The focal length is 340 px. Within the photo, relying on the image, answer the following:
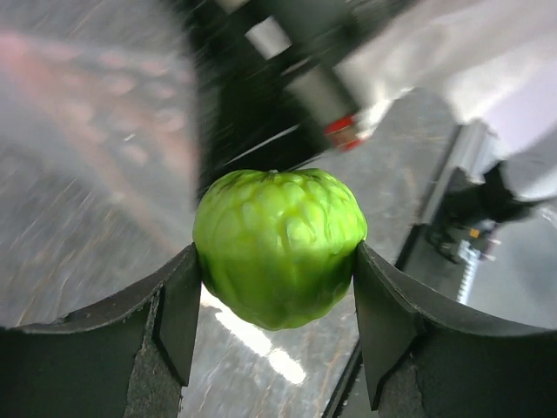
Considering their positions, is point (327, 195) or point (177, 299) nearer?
point (177, 299)

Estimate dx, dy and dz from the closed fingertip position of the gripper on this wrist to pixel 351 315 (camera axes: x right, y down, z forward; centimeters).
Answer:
(8.6, 11.2, 27.4)

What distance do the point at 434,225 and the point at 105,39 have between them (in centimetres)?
52.2

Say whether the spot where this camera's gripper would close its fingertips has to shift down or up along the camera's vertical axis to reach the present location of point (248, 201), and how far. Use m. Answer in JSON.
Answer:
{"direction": "up", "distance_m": 0.022}

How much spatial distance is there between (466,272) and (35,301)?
22.97 inches

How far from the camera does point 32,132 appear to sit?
30.9cm

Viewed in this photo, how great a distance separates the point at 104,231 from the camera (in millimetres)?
314

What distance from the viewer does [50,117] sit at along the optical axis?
0.321 m

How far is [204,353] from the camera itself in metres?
0.325

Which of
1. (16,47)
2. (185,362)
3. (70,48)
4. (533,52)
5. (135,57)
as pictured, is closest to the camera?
(185,362)

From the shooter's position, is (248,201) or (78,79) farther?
(78,79)

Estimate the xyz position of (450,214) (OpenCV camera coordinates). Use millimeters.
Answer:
(283, 7, 575)

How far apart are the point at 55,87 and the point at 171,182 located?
14.3 centimetres

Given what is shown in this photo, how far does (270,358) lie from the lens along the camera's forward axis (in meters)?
0.355

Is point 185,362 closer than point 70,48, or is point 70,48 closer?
point 185,362

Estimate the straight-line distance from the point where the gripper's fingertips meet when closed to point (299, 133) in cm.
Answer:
5.6

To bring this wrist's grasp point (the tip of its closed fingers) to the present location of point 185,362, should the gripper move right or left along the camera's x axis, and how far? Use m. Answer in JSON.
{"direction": "left", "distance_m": 0.031}

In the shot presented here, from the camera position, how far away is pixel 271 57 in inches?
4.73

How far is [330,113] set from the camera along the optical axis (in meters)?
0.136

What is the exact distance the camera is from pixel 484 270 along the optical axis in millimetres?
592

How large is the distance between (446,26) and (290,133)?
30.8 cm

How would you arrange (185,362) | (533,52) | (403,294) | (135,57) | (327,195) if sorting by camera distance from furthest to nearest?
(135,57), (533,52), (327,195), (185,362), (403,294)

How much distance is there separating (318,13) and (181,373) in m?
0.122

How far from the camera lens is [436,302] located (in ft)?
0.278

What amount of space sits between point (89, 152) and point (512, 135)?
0.835 metres

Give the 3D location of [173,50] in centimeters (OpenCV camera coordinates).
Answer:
(-13.4, -19.5, 41.4)

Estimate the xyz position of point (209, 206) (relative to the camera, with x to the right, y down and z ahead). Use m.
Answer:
(-0.029, -0.001, 0.134)
